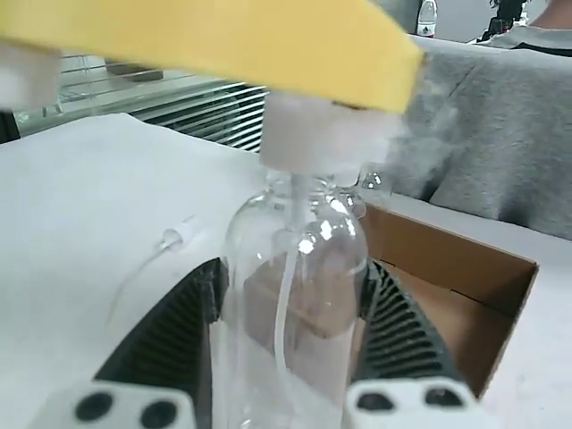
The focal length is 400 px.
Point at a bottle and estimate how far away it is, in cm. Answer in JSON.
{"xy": [295, 254], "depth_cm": 11.2}
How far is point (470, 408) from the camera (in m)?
0.071
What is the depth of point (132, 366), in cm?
8.3
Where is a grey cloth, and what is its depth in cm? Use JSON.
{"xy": [485, 152], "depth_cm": 40.7}
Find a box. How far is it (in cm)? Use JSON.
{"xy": [471, 286], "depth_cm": 31.6}
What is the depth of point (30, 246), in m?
0.368
